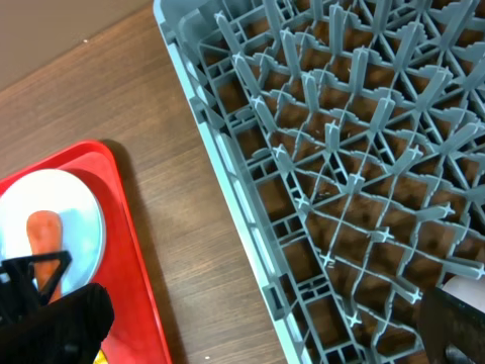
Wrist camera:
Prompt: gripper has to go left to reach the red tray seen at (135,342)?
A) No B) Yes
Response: B

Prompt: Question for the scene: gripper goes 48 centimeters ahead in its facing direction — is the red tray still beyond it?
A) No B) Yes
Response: A

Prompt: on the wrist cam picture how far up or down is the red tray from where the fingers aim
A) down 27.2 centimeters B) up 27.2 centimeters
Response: A

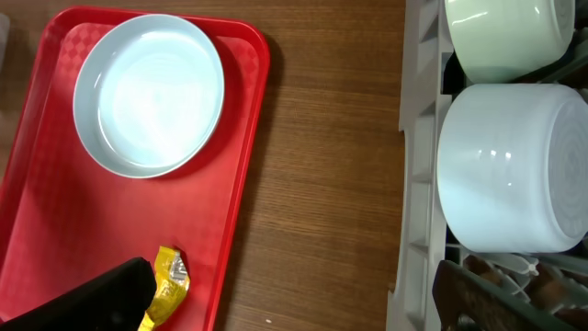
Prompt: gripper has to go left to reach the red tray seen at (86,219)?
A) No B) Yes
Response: B

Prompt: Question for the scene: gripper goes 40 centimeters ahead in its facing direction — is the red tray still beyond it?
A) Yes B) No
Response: B

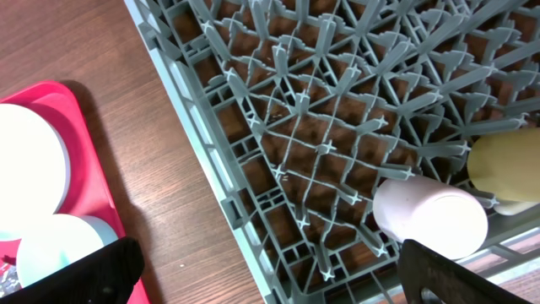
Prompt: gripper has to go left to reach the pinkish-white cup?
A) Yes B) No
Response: B

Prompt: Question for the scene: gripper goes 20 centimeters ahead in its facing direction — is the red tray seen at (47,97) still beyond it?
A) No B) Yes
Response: B

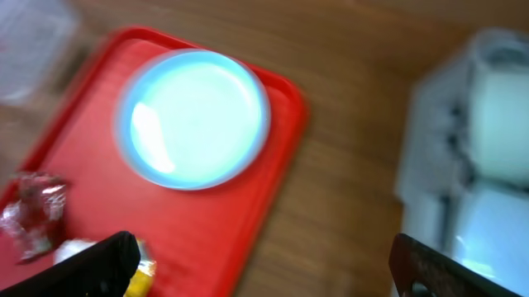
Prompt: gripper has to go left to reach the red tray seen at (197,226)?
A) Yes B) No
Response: A

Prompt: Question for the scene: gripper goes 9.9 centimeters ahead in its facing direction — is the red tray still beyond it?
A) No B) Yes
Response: B

